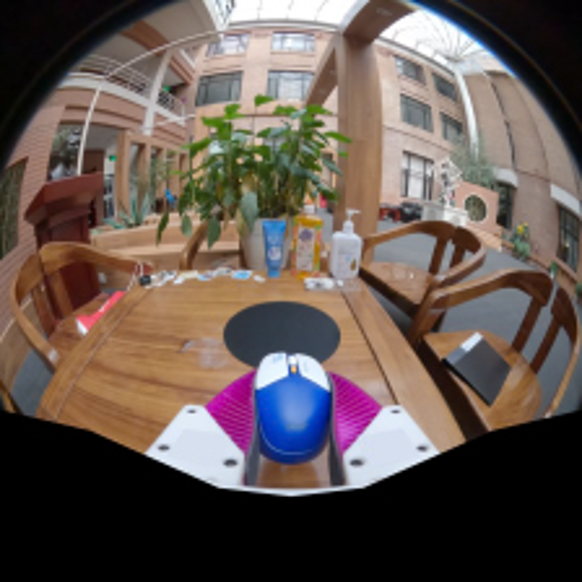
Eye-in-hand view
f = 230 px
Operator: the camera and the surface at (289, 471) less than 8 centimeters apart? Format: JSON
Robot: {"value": false}
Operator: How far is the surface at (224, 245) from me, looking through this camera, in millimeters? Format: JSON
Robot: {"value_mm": 1724}
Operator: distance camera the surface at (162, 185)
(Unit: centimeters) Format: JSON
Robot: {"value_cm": 519.8}
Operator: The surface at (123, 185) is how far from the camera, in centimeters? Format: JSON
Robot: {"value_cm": 383.3}
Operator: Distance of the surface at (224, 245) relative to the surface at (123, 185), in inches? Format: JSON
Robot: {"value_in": 181.7}
